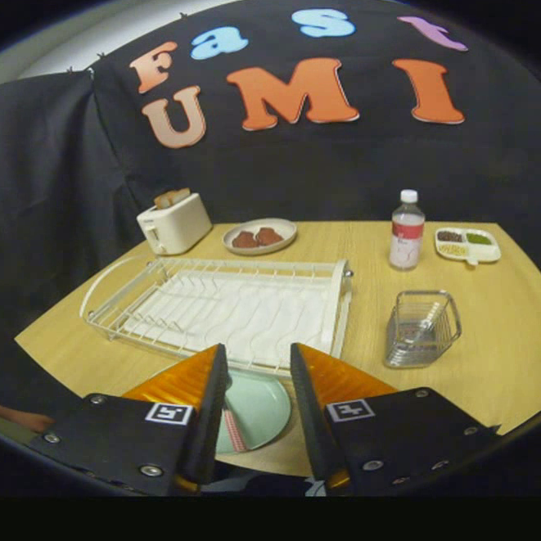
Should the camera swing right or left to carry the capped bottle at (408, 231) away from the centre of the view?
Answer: Left.
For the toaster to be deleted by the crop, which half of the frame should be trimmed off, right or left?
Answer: Left.
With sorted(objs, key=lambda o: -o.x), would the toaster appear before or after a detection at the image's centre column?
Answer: After.
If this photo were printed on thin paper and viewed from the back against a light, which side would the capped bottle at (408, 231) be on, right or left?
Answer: Left.
